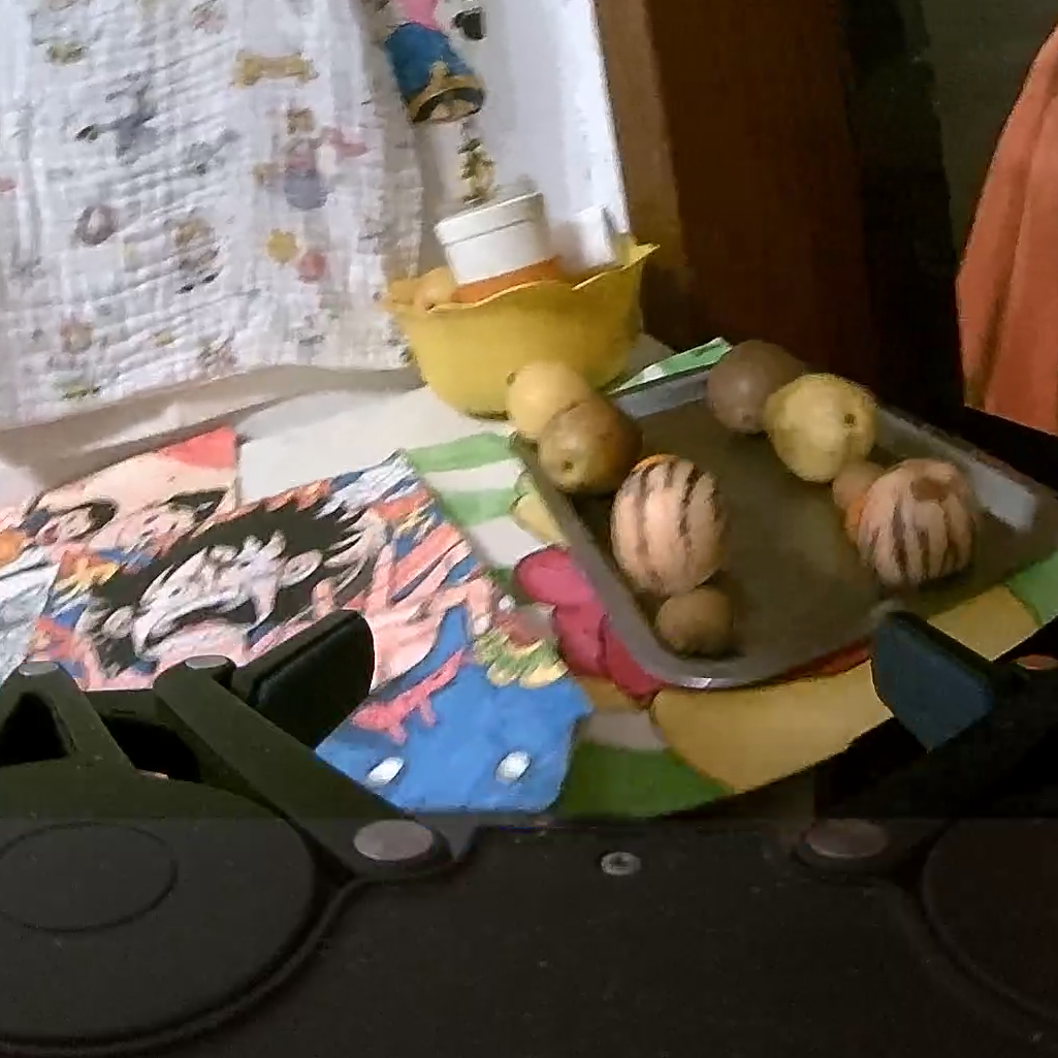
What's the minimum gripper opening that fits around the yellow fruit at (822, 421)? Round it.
2 inches
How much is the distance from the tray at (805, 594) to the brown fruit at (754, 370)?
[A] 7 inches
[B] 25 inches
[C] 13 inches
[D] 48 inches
A
